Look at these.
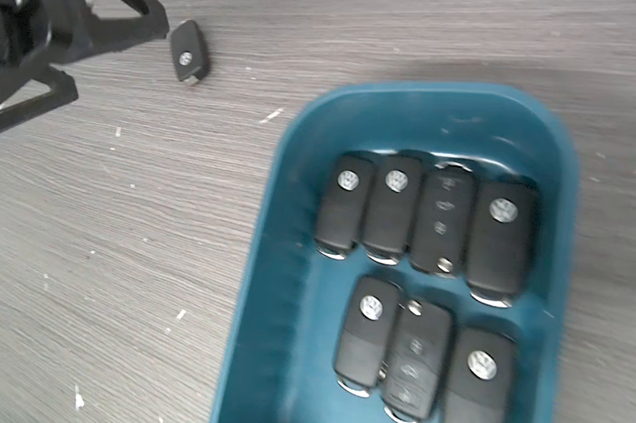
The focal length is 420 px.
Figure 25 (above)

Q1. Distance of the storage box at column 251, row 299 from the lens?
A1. Approx. 25.9 cm

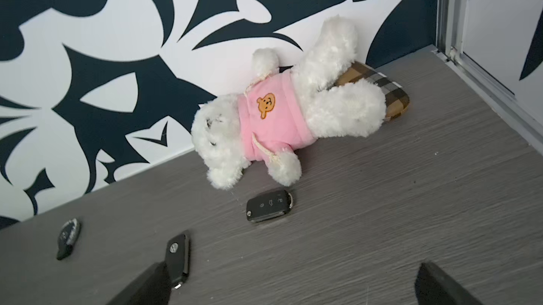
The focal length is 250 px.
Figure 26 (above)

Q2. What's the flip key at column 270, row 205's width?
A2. Approx. 3.9 cm

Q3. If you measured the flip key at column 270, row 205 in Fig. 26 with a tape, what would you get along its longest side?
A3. Approx. 7.2 cm

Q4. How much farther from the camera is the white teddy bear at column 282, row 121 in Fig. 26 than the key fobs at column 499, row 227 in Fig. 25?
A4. 14.0 cm

